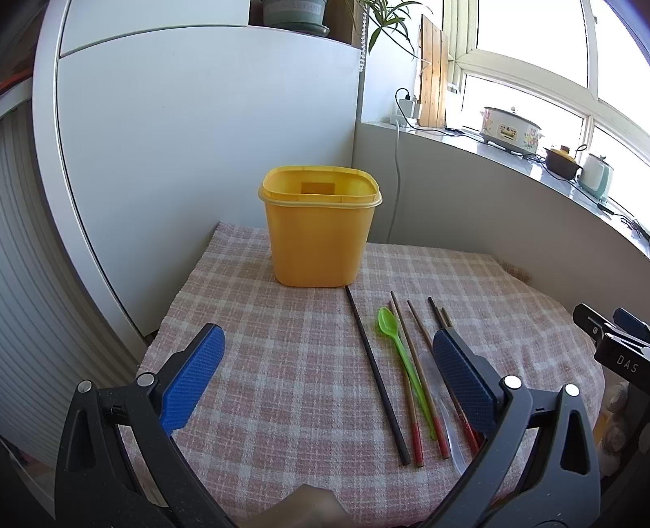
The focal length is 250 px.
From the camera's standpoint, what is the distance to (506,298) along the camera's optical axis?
339mm

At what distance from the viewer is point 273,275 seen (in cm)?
36.1

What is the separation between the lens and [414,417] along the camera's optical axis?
201mm

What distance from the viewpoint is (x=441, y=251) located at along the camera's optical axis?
0.44m

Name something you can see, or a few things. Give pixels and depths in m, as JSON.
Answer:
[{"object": "tub", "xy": [319, 231], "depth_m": 0.281}, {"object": "green spoon", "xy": [388, 323], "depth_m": 0.289}]

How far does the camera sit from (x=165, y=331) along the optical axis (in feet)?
0.85

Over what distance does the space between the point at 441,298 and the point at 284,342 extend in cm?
22.9

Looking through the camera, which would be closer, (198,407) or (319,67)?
(198,407)

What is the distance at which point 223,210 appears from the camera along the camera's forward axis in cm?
42.6

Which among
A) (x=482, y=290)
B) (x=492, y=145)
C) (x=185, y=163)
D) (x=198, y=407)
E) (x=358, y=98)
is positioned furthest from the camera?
(x=492, y=145)

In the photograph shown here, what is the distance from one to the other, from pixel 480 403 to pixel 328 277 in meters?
0.28

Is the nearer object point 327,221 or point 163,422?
point 163,422

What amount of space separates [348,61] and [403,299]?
516 mm

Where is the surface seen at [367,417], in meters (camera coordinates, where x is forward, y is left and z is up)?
(0.207, -0.040, -0.147)

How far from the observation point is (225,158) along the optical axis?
37.6 centimetres

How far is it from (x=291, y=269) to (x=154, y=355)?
207 millimetres

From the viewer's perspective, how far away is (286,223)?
0.27m

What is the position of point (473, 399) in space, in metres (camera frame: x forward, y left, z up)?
(0.067, -0.051, -0.047)
